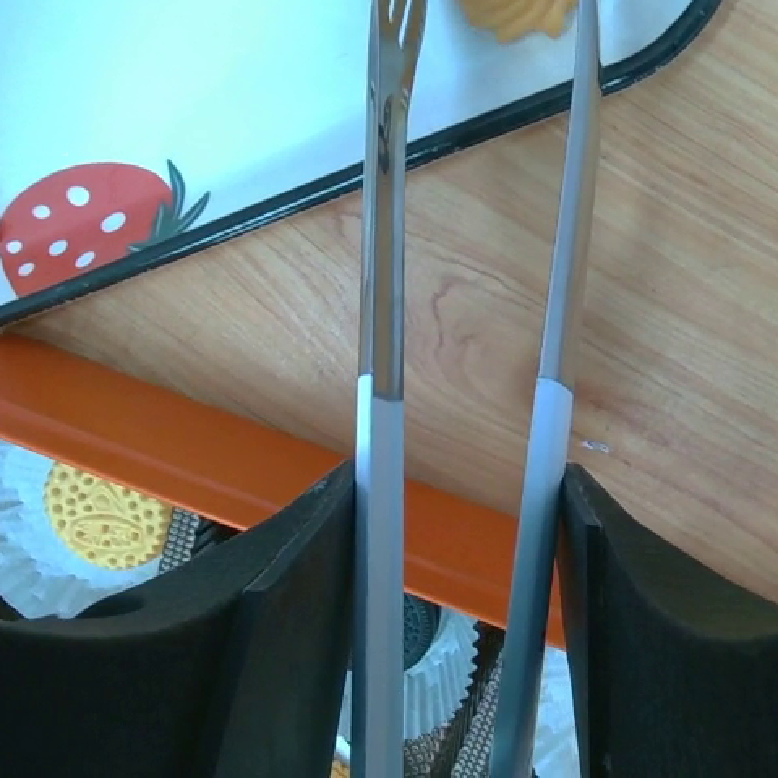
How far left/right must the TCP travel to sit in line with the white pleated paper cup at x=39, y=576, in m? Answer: left 0.159
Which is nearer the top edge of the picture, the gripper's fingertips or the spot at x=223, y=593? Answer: the gripper's fingertips
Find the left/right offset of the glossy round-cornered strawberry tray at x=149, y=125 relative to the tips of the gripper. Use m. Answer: left 0.103
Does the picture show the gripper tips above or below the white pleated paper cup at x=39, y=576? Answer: above
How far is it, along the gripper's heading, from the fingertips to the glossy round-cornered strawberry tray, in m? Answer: 0.123
